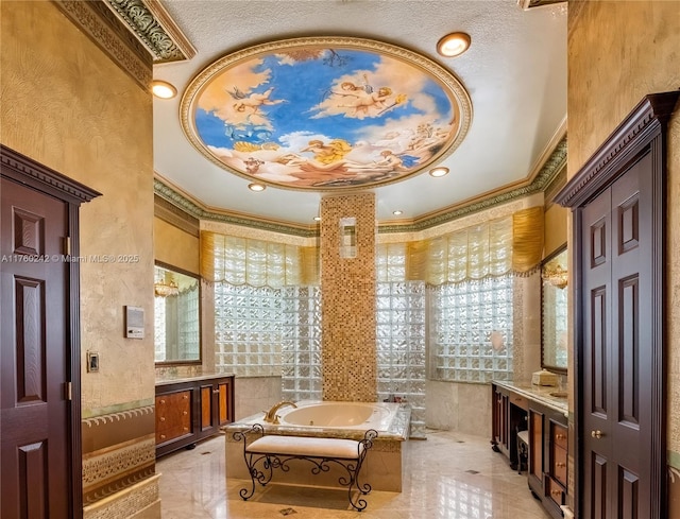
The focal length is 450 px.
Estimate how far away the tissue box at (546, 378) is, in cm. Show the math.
Opposite edges: (532, 377), (558, 378)
True size ≈ 24.4 cm
Size in the image = √((558 - 532)² + (378 - 377)²) = 26 px
Depth = focal length × true size / size in the image = 450 × 24.4 / 26 = 422.3 cm
